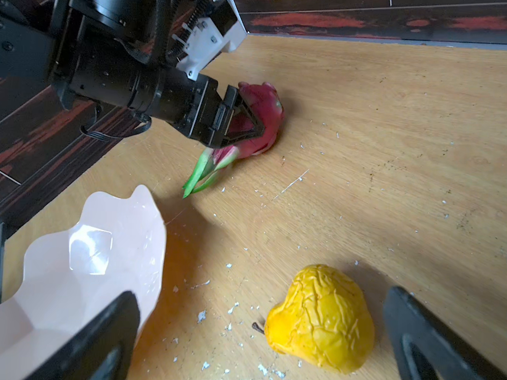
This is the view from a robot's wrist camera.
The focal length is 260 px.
<question>gap between jaw tips and the wrinkled yellow pear @ 321,318, in centimeters? Round it.</question>
<answer>10 centimeters</answer>
